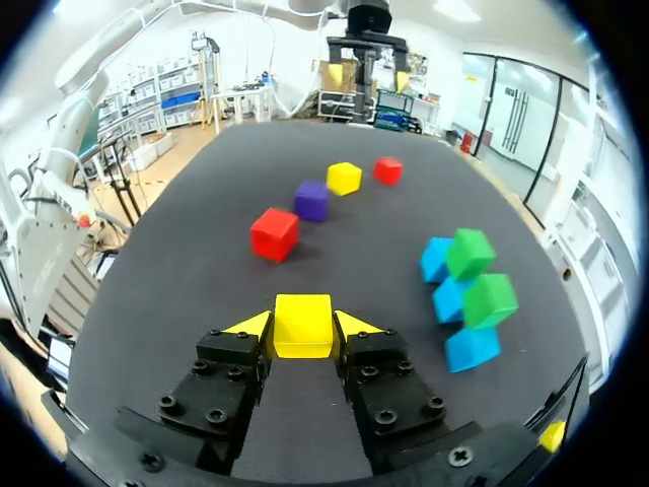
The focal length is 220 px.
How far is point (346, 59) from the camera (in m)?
2.693
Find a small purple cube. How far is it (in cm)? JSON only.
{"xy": [311, 198], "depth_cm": 21.1}
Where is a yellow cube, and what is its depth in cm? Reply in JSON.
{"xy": [343, 175], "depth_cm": 25.1}
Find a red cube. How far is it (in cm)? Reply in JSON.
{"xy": [274, 232], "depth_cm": 16.9}
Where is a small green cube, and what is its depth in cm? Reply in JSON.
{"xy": [472, 254], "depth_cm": 12.1}
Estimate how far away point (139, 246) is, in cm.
18.5
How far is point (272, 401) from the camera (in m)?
0.104
